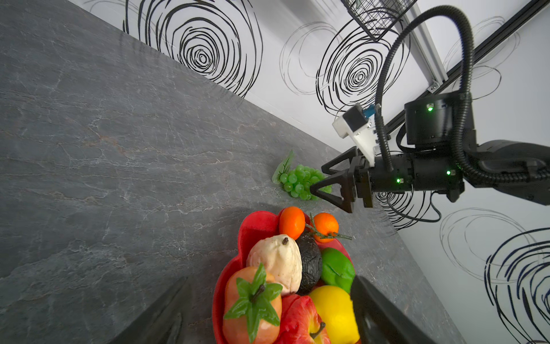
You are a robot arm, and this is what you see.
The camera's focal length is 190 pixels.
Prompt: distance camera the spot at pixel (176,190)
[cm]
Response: 25.6 centimetres

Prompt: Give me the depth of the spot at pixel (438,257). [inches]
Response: 25.4 inches

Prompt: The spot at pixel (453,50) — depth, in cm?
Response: 65.9 centimetres

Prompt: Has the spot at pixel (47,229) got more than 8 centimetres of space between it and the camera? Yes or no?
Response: Yes

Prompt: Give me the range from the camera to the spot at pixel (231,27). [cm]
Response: 47.5 centimetres

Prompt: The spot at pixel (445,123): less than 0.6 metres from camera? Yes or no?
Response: Yes

